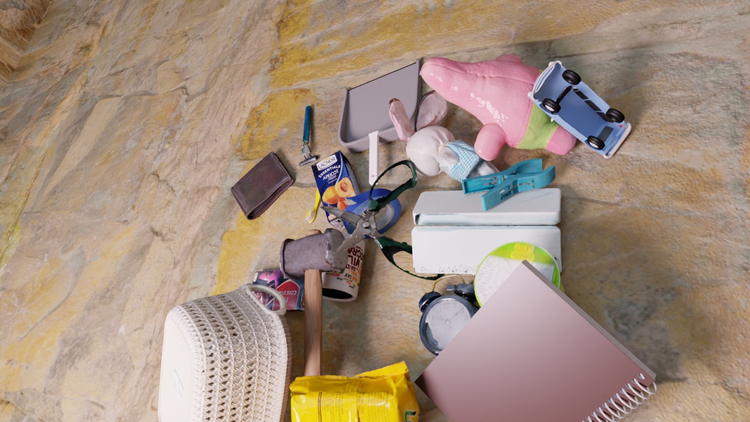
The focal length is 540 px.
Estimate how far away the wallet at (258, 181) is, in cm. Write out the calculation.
Opposite edges: (240, 207), (284, 166)
Real size across the line of sight ≈ 11.9 cm
Size in the image = √((284 − 240)² + (207 − 166)²) = 60 px
Distance = focal length × real size / size in the image = 540 × 11.9 / 60 = 107.1 cm
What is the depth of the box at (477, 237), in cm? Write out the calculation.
Opposite edges: (411, 234), (561, 231)
Real size across the line of sight ≈ 20.5 cm
Size in the image = √((561 − 411)² + (234 − 231)²) = 150 px
Distance = focal length × real size / size in the image = 540 × 20.5 / 150 = 73.8 cm
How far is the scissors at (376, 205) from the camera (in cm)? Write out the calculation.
Opposite edges: (398, 161), (427, 280)
Real size across the line of sight ≈ 17.9 cm
Size in the image = √((427 − 398)² + (280 − 161)²) = 122 px
Distance = focal length × real size / size in the image = 540 × 17.9 / 122 = 79.2 cm
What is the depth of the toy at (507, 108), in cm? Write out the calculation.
Opposite edges: (423, 64), (575, 145)
Real size across the line of sight ≈ 24.7 cm
Size in the image = √((575 − 423)² + (145 − 64)²) = 172 px
Distance = focal length × real size / size in the image = 540 × 24.7 / 172 = 77.5 cm
